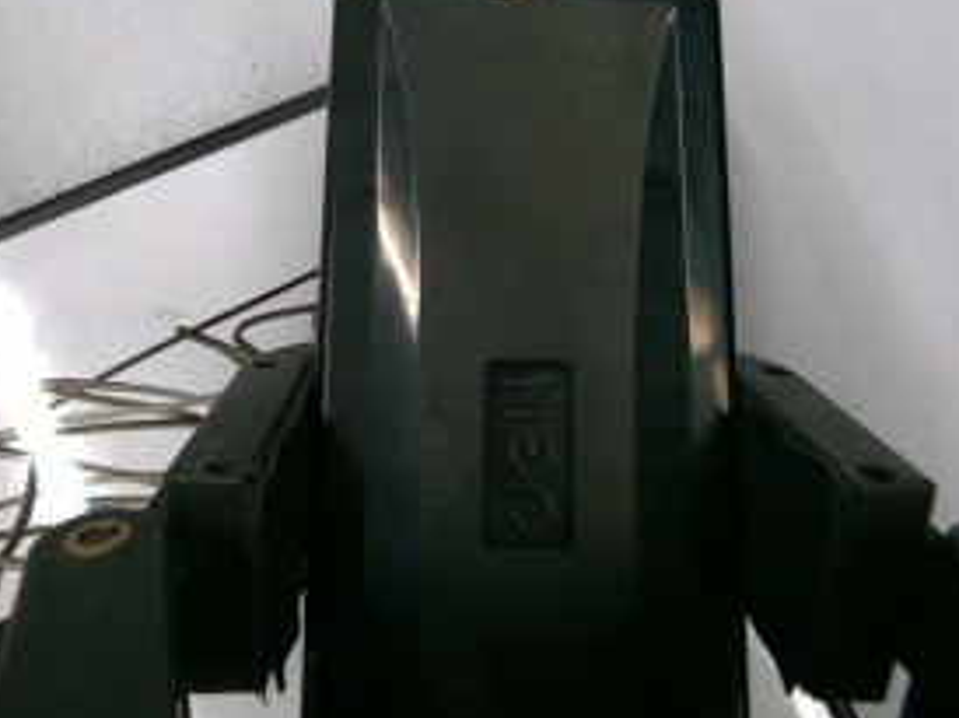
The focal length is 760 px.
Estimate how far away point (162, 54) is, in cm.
12.7
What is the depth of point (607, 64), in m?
0.083
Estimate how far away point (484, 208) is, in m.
0.081
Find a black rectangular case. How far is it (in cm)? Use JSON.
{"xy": [523, 600], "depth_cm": 7.5}
